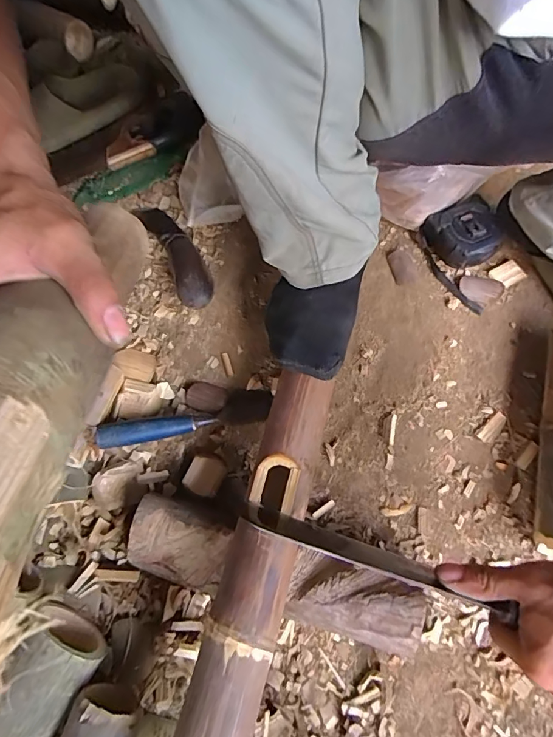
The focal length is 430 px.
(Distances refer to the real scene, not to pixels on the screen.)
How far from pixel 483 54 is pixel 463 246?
0.773ft

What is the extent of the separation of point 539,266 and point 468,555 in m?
0.36

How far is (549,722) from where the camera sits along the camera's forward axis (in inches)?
14.45

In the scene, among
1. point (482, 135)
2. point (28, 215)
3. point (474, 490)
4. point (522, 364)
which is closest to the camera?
point (28, 215)

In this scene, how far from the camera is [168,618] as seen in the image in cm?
40.5

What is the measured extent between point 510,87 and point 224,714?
50.4 centimetres

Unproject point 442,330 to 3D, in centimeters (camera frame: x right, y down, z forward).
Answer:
(20.1, -4.6, 51.8)

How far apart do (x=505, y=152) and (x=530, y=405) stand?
10.43 inches

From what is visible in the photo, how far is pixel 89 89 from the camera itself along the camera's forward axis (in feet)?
2.16

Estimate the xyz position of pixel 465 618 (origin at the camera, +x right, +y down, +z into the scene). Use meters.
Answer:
(0.176, 0.234, 0.398)

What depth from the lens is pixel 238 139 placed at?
0.822 ft

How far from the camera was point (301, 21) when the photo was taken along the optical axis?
20.8 cm

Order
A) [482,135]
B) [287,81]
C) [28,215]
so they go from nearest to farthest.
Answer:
[28,215] < [287,81] < [482,135]

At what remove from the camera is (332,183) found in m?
0.36

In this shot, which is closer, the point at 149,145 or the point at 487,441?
the point at 487,441

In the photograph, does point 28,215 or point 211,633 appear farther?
point 211,633

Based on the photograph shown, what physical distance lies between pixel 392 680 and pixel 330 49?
1.586 ft

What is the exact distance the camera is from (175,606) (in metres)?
0.41

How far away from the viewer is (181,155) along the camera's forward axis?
0.63 metres

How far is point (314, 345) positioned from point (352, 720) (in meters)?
0.33

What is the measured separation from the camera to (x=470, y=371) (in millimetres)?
496

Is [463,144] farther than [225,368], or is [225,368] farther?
[225,368]

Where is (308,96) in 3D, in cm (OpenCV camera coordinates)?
(1.9, -16.4, 25.7)
